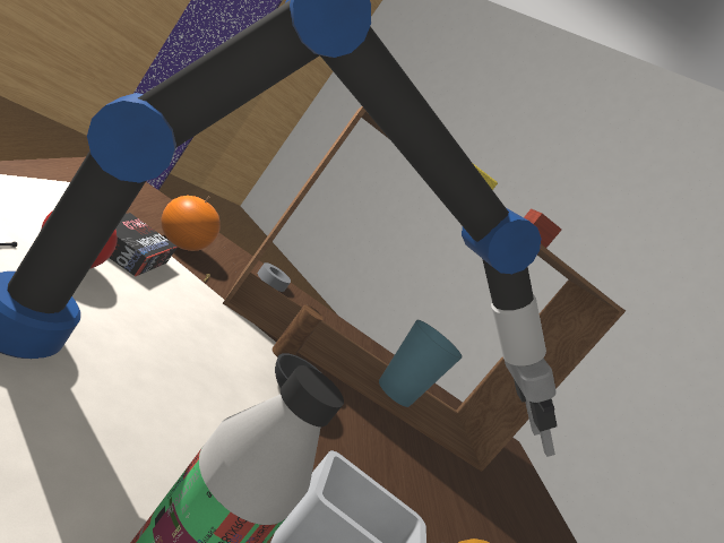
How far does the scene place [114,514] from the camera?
0.319 metres

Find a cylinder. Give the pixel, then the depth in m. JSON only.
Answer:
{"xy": [298, 332], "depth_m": 0.646}

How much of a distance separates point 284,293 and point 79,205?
53.8 centimetres

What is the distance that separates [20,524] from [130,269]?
350 mm

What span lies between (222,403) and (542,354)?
32.0cm

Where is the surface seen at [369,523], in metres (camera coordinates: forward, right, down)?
(0.433, 0.006, 0.211)

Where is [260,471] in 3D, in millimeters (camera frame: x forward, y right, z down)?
(243, -48, 94)

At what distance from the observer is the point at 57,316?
38.4cm

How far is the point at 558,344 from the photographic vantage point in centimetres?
79.3

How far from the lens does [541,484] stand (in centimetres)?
90.7

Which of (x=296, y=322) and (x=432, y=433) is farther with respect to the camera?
(x=432, y=433)

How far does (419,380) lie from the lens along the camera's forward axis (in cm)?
75.8

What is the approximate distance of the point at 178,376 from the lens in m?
0.483

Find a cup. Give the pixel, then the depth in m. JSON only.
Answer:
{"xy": [417, 363], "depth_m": 0.752}

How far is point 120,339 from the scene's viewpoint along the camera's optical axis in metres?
0.473

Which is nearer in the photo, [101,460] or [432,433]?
[101,460]

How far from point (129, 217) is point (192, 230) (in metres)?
0.089

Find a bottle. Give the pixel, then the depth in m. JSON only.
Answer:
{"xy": [249, 468], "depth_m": 0.243}

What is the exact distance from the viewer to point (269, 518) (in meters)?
0.250
